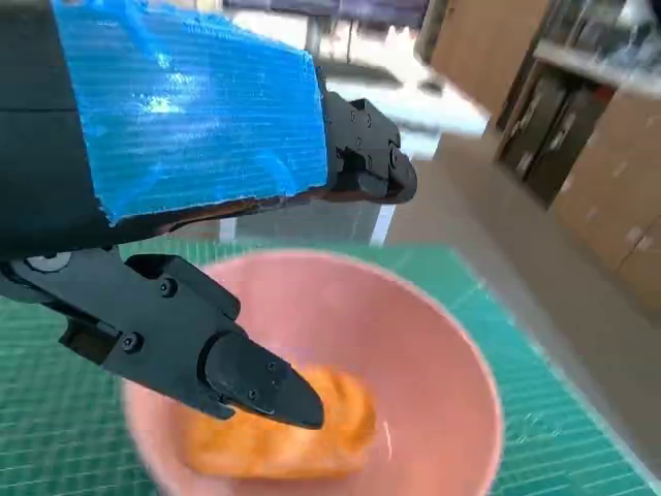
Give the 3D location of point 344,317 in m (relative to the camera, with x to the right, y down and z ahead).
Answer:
(0.012, 0.052, 0.313)

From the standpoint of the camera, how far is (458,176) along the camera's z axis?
2.693 meters

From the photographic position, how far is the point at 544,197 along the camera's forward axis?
2.457m

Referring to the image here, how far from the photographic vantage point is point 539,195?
2.497 metres

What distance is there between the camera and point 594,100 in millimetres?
2163

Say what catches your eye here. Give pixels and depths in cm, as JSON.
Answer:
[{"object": "bread", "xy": [280, 440], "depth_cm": 20.4}]

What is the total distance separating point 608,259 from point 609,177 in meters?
0.398

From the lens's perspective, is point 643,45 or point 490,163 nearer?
point 643,45

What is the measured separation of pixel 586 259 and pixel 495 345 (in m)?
1.989

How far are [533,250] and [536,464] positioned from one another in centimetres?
192.4

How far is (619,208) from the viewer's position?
1852 mm

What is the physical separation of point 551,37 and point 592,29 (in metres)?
0.280

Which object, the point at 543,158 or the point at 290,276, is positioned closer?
the point at 290,276

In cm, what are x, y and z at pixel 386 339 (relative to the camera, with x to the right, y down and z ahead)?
(4.2, 6.5, 29.9)

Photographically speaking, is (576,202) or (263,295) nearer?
(263,295)

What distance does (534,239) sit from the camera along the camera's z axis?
2118 millimetres

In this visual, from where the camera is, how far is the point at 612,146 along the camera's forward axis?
6.337ft

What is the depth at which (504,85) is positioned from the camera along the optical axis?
286.7cm
